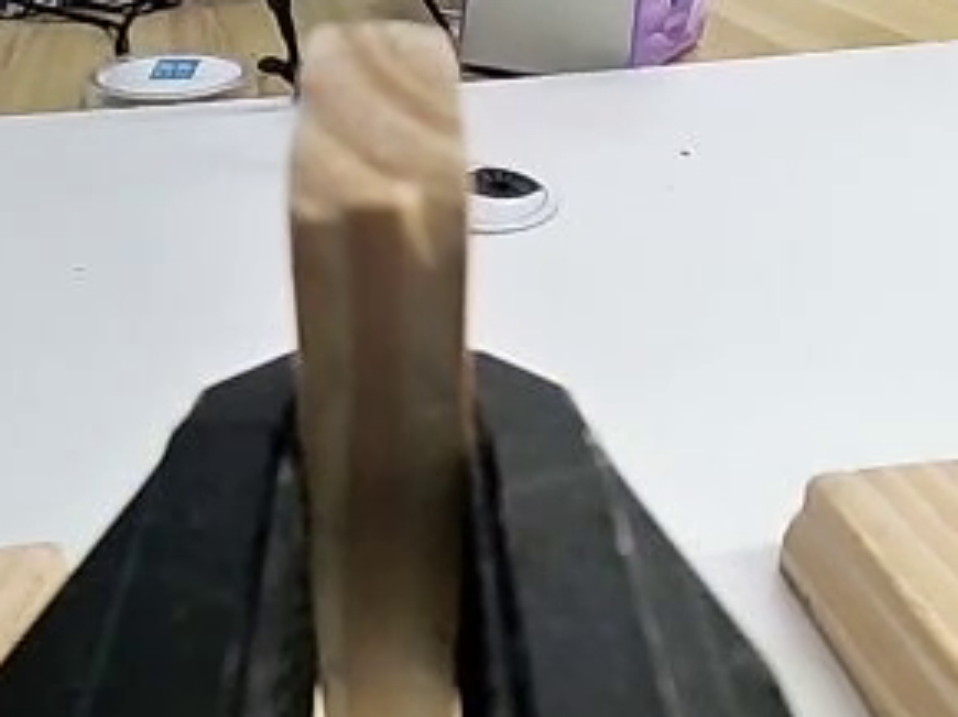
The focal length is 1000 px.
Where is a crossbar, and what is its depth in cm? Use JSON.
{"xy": [378, 180], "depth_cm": 6.5}
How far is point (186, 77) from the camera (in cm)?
41.9
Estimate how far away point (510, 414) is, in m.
0.077
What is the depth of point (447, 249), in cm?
6.6
